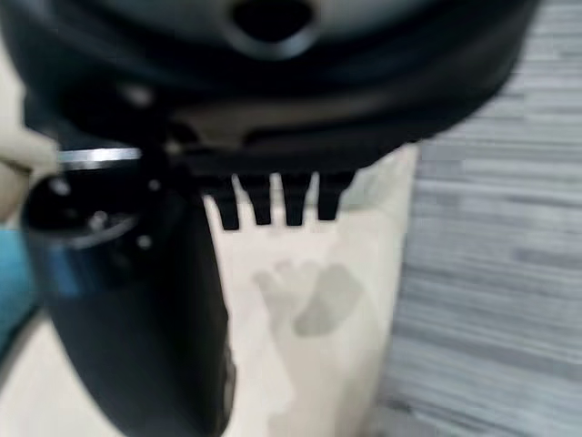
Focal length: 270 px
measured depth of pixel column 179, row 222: 63mm
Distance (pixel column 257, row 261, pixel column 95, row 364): 200mm
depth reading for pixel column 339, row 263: 240mm
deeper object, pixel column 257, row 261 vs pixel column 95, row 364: pixel column 257, row 261
